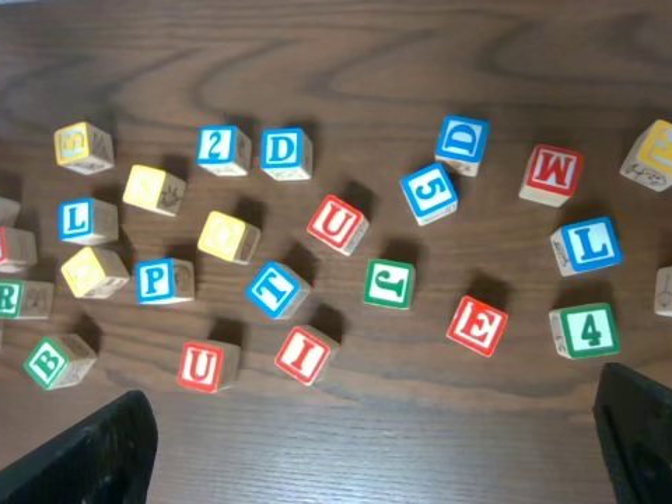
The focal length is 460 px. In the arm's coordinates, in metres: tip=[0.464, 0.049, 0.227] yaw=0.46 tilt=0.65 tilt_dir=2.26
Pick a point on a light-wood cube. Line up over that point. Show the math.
Light-wood cube: at (94, 272)
Spot straight below the gripper: (417, 364)
Error right in the image ≈ -0.240 m
Error up in the image ≈ 0.064 m
Image right, in the arm's axes = (cos(yaw), sin(yaw)) = (cos(0.46), sin(0.46)) = (0.896, 0.444)
Image up, in the arm's axes = (-sin(yaw), cos(yaw)) = (-0.444, 0.896)
Move = error right × image right + error up × image up = -0.240 × (0.896, 0.444) + 0.064 × (-0.444, 0.896) = (-0.243, -0.049) m
Target = tip + move = (0.464, 0.049) + (-0.243, -0.049) = (0.221, 0.000) m
Distance to move = √((-0.243)² + (-0.049)²) = 0.248 m
Lined up already (within 0.02 m)? 0.248 ≥ 0.02, so no
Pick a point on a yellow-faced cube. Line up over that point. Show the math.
Yellow-faced cube: at (154, 191)
Spot straight below the gripper: (417, 364)
Error right in the image ≈ -0.193 m
Error up in the image ≈ 0.126 m
Image right, in the arm's axes = (cos(yaw), sin(yaw)) = (cos(0.46), sin(0.46)) = (0.896, 0.444)
Image up, in the arm's axes = (-sin(yaw), cos(yaw)) = (-0.444, 0.896)
Move = error right × image right + error up × image up = -0.193 × (0.896, 0.444) + 0.126 × (-0.444, 0.896) = (-0.229, 0.027) m
Target = tip + move = (0.464, 0.049) + (-0.229, 0.027) = (0.235, 0.076) m
Distance to move = √((-0.229)² + 0.027²) = 0.231 m
Lined up already (within 0.02 m)? 0.231 ≥ 0.02, so no
